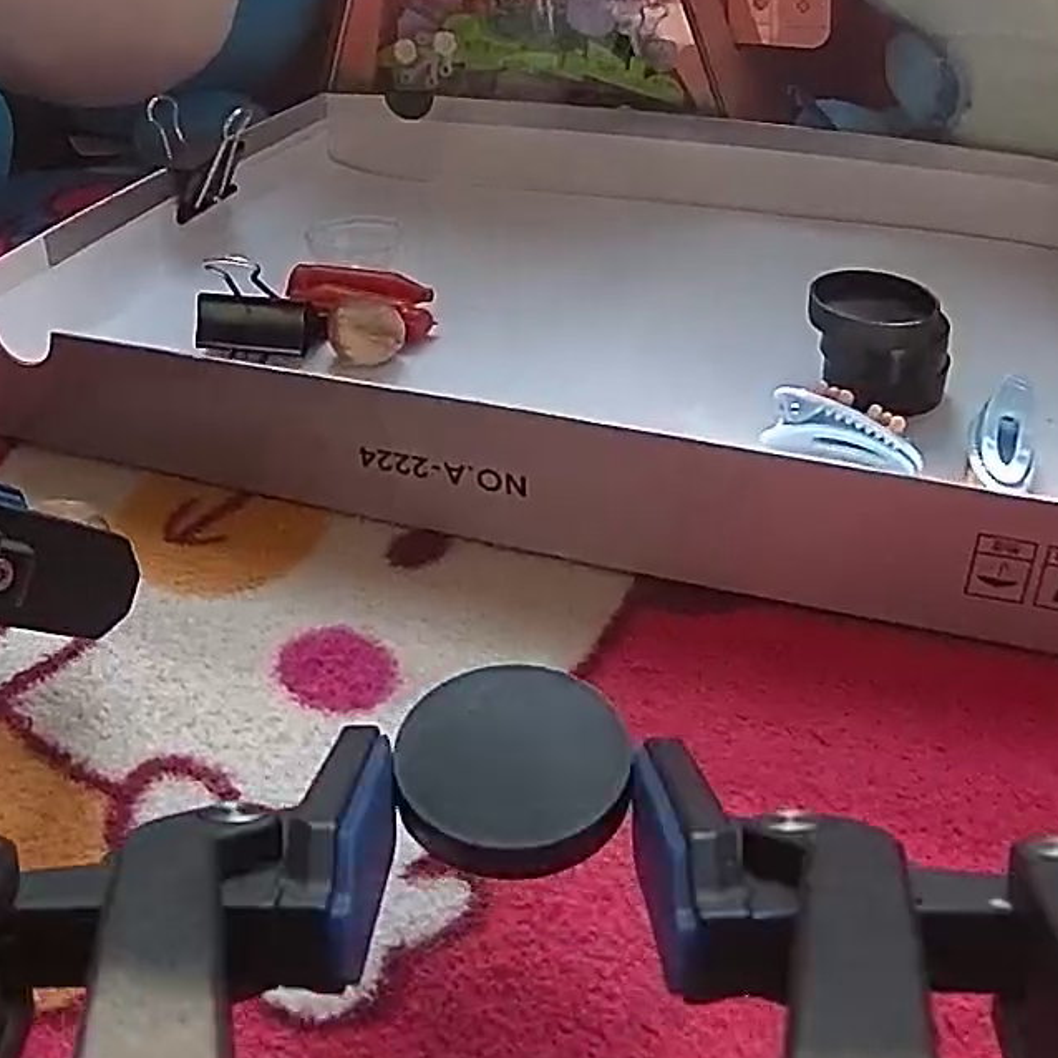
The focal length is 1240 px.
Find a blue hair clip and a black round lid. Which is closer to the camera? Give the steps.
Blue hair clip: at (805, 413), depth ≈ 28.5 cm
Black round lid: at (509, 765), depth ≈ 13.1 cm
Depths: 13.1 < 28.5
Closer to the camera: black round lid
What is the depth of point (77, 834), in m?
0.19
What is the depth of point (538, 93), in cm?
46.2
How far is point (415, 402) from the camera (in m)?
0.25
